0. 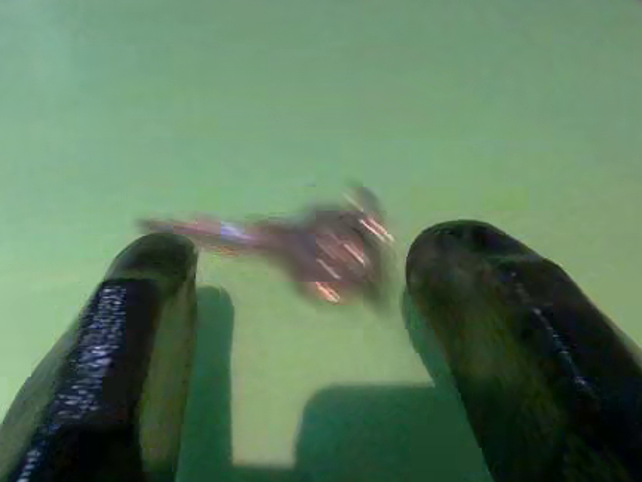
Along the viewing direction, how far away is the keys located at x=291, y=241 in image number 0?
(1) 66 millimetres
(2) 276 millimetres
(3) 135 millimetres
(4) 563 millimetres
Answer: 3
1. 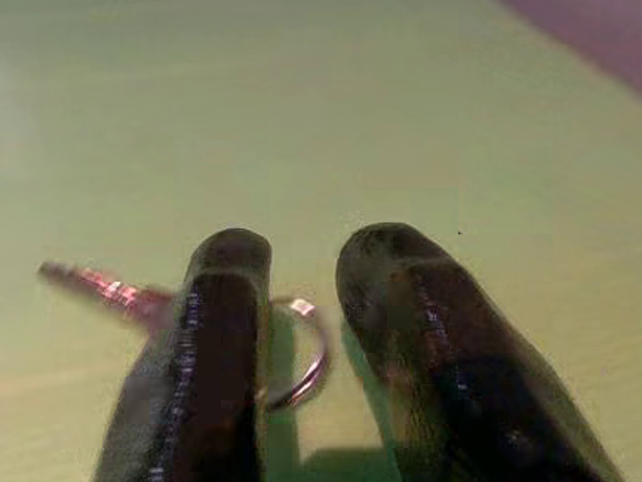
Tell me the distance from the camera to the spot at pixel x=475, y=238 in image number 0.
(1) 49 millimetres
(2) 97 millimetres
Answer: 2
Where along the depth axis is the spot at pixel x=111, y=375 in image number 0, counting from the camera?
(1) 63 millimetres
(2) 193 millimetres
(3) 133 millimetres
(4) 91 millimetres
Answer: 1
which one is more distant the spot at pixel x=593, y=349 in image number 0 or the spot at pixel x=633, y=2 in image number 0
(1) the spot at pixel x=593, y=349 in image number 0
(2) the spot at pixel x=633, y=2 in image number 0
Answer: 2
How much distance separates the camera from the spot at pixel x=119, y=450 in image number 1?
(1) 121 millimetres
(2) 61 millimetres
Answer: 2
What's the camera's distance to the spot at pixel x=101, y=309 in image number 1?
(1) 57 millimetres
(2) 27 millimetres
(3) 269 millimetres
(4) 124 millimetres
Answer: 4
